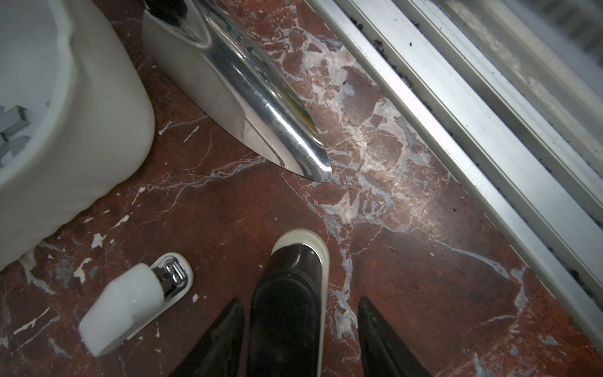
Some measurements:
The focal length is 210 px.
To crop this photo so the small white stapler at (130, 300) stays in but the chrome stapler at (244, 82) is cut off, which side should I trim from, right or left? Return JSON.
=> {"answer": "right"}
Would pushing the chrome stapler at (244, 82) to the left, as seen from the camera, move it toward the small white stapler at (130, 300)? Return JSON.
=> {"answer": "yes"}
